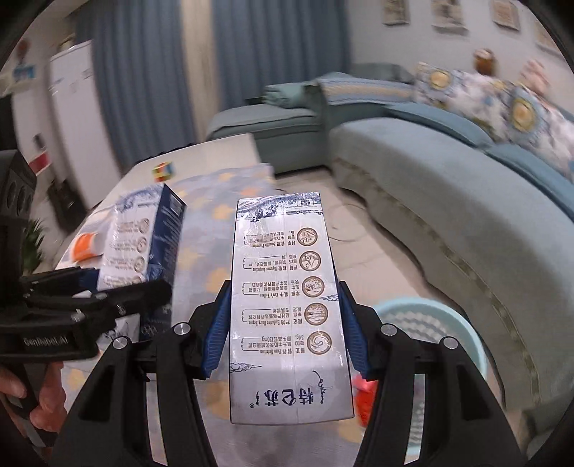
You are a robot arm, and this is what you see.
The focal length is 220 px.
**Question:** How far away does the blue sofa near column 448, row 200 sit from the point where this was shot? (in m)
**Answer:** Roughly 0.529 meters.

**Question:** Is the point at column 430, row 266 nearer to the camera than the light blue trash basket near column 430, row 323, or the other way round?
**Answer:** The light blue trash basket near column 430, row 323 is nearer the lens.

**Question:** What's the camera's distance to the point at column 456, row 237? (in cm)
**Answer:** I'd say 52.4 centimeters.

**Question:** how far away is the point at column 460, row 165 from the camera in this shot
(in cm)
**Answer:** Around 53.8 centimeters.

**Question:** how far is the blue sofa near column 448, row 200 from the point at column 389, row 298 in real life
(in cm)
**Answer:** Straight line: 38.5 centimeters.

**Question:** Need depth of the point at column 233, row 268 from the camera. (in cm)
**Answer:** About 11.1 centimeters from the camera.

